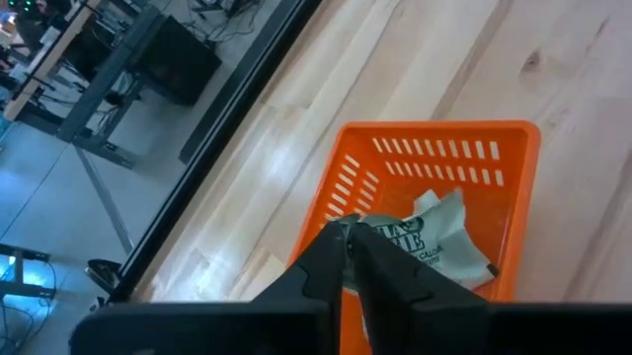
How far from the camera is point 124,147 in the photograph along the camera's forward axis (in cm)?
278.9

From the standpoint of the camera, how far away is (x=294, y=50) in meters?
0.393

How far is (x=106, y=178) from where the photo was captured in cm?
273.4

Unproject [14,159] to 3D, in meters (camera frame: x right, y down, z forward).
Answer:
(-3.422, -0.238, 3.556)

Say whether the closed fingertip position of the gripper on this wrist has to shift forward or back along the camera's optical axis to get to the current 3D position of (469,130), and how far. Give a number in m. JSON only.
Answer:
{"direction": "forward", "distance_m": 0.053}

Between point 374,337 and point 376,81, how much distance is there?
253 mm

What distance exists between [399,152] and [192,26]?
3.130 meters

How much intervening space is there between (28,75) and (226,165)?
2.650 meters

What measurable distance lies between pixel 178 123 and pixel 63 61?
85.6 cm

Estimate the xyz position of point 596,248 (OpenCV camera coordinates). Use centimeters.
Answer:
(13.9, 3.4, 15.8)

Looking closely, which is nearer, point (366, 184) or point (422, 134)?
point (422, 134)

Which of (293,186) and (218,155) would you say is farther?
(218,155)

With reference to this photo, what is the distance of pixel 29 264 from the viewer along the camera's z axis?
8.739 ft

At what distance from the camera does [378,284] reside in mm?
73

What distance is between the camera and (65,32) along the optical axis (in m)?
2.054

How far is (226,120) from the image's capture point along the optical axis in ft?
1.258

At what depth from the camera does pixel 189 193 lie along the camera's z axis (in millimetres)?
376

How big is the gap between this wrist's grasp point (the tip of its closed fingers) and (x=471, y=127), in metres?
0.095

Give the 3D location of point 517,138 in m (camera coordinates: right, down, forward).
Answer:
(0.095, -0.020, 0.151)

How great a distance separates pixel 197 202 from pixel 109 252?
224.9 cm

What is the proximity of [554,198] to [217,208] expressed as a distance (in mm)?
294

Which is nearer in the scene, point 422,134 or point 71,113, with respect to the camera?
point 422,134

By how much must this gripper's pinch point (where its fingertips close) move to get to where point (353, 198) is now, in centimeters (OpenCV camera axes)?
(1.3, -0.7, 10.8)

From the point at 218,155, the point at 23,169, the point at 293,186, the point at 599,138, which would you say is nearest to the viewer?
the point at 599,138

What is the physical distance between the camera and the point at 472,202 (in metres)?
0.197

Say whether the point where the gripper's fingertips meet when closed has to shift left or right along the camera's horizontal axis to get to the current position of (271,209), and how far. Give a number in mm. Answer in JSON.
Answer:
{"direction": "left", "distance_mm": 55}

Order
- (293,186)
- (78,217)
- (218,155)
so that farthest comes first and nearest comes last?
(78,217) → (218,155) → (293,186)
